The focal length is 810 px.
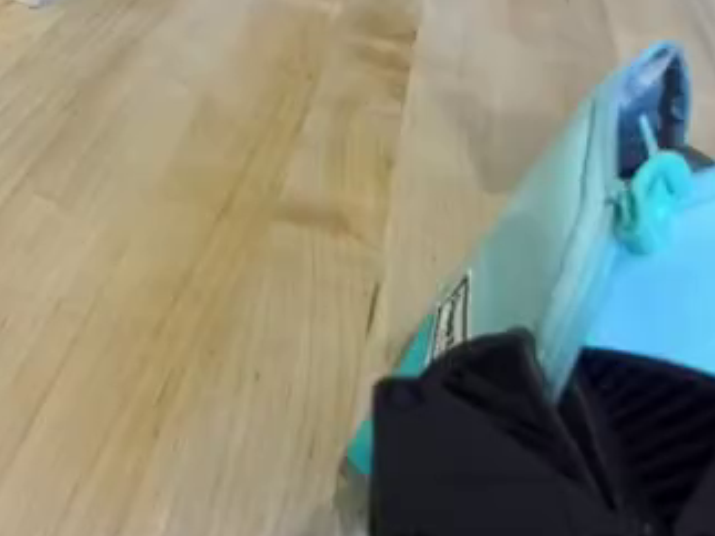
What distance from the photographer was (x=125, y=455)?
0.234 m

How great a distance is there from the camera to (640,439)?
137 mm

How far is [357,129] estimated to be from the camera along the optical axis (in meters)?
0.384

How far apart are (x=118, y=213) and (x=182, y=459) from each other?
107 mm

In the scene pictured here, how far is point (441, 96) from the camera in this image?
42.7 cm

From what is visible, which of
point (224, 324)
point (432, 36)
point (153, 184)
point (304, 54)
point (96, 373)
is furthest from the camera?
point (432, 36)

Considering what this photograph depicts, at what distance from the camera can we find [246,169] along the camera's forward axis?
0.340 m

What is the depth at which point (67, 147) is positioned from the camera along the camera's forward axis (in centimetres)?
32.0

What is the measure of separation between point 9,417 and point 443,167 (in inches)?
8.81

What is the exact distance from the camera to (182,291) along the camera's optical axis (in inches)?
11.17

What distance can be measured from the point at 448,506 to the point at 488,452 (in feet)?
0.045

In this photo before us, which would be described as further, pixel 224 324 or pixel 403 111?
pixel 403 111

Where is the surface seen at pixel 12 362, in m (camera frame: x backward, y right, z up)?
(-0.245, -0.105, -0.029)

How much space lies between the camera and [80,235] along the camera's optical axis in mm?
289

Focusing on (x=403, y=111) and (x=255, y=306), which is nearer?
(x=255, y=306)

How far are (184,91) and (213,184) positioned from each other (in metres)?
0.065

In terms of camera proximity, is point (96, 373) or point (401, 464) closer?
point (401, 464)

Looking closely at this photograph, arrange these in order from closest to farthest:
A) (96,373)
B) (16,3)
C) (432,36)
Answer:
(96,373) < (16,3) < (432,36)

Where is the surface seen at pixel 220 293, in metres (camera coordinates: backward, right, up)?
(-0.288, -0.049, -0.009)

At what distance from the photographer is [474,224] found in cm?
35.7

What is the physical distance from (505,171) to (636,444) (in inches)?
10.54

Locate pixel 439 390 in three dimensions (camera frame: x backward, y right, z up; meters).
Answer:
(-0.144, 0.015, -0.022)
